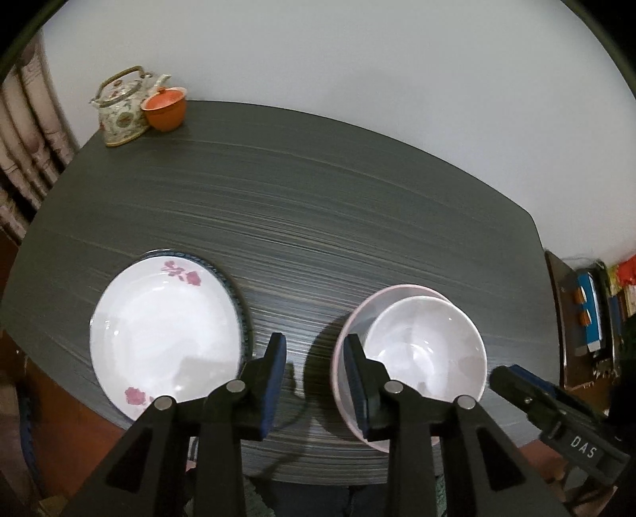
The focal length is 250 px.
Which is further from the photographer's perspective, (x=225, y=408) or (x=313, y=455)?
(x=313, y=455)

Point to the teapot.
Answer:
[119, 107]

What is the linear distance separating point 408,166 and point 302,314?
350 millimetres

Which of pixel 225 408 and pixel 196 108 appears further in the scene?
pixel 196 108

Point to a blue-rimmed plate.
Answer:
[238, 303]

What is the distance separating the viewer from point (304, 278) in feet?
1.068

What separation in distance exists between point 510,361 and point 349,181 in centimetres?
46.6

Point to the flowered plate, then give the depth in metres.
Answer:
(163, 334), 0.245 metres

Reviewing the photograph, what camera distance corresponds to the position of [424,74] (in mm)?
288

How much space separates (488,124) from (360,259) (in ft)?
1.267

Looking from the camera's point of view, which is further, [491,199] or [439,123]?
[491,199]

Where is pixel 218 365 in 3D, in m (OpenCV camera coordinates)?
(-0.106, 0.097, 0.235)

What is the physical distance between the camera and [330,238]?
0.350m

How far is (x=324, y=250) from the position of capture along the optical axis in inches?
13.52

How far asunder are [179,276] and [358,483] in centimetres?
36.8

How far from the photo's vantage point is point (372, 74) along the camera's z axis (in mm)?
317

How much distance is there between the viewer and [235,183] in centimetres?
34.6

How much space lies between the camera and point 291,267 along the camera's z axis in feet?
1.073

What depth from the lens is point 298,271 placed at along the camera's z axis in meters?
0.328

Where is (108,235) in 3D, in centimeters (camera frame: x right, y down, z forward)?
(-33.3, -6.2, 28.2)

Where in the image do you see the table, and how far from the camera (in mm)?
(318,223), 354 mm
